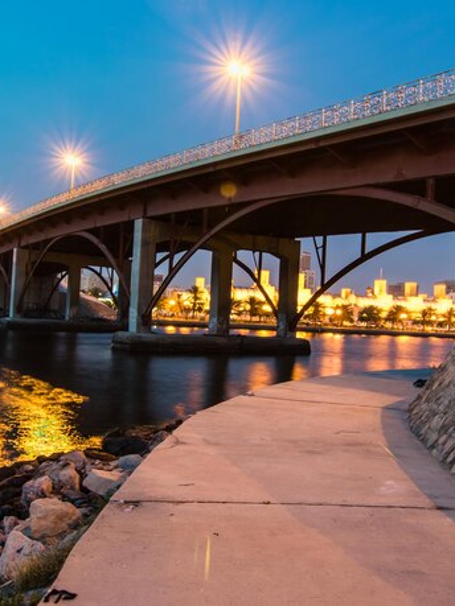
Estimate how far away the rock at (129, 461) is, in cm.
858.6
